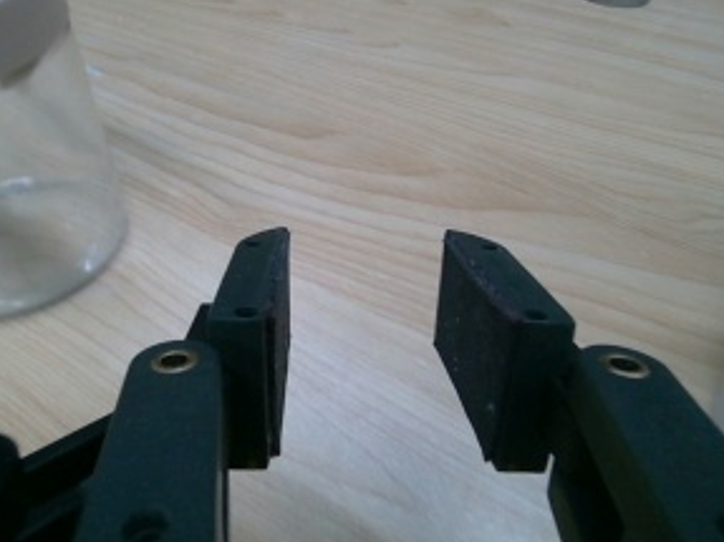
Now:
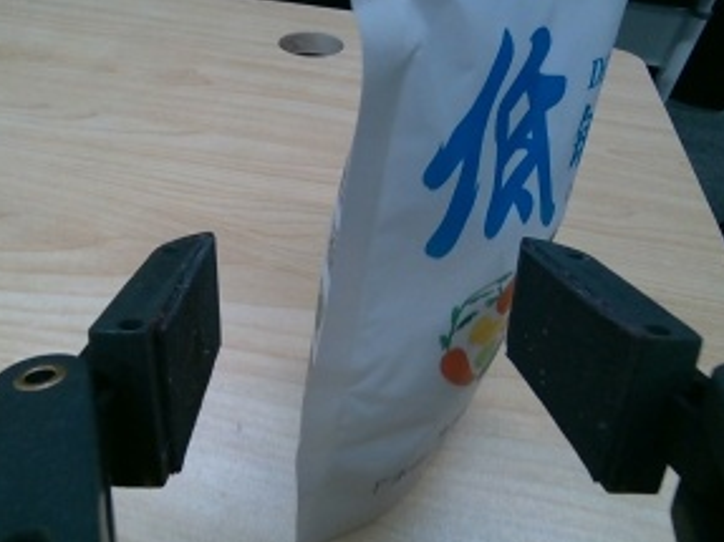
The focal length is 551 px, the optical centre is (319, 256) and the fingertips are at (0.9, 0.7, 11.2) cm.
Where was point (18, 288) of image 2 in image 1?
[364, 206]
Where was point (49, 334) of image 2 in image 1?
[405, 256]
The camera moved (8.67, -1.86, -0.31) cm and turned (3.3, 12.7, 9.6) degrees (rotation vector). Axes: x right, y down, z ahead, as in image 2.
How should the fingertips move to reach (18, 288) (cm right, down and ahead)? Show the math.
Same point in image 1: (364, 206)
Lens distortion: small
Without the rotation = (364, 206) rotated by (-3.3, -12.7, -9.6) degrees = (235, 241)
Shift in x = 235 - 18 = 217 px
Pixels from centre = 235 - 319 = -84 px
Depth = (focal length · move right - pixels from centre · move ahead) / shift = (551 · 8.67 - (-84) · (-0.31)) / 217 = (4777.17 - 26.04) / 217 = 4751.13 / 217 = 21.9 cm
Right of the camera = (x - centre x) · depth / focal length = (18 - 319) · 21.9 / 551 = -12.0 cm
Down from the camera = (y - centre y) · depth / focal length = (288 - 256) · 21.9 / 551 = 1.3 cm
Offset = (right, down, depth) - fingertips = (-12.0, 1.3, 21.9) - (0.9, 0.7, 11.2) = (-12.9, 0.6, 10.7) cm
Between the fingers? no
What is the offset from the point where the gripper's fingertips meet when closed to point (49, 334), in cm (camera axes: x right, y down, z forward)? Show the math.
Same point in image 1: (405, 256)
Lens distortion: small
Without the rotation = (405, 256) rotated by (-3.3, -12.7, -9.6) degrees = (284, 284)
Shift in x = 284 - 49 = 235 px
Pixels from centre = 284 - 319 = -35 px
Depth = (focal length · move right - pixels from centre · move ahead) / shift = (551 · 8.67 - (-35) · (-0.31)) / 235 = (4777.17 - 10.85) / 235 = 4766.32 / 235 = 20.3 cm
Right of the camera = (x - centre x) · depth / focal length = (49 - 319) · 20.3 / 551 = -9.9 cm
Down from the camera = (y - centre y) · depth / focal length = (334 - 256) · 20.3 / 551 = 2.9 cm
Offset = (right, down, depth) - fingertips = (-9.9, 2.9, 20.3) - (0.9, 0.7, 11.2) = (-10.8, 2.2, 9.1) cm
Between the fingers? no
